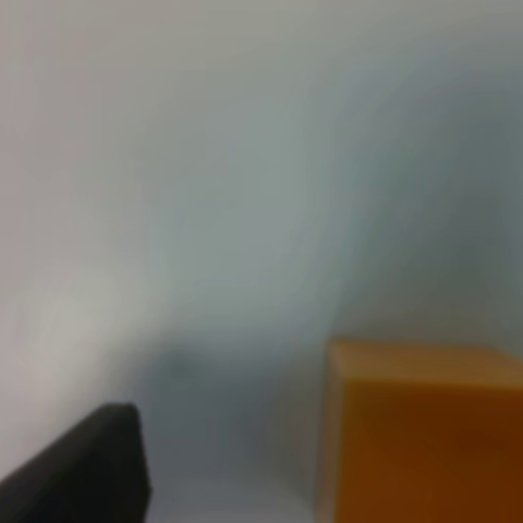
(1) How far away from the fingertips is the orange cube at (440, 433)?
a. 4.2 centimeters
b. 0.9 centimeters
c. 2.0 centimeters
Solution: c. 2.0 centimeters
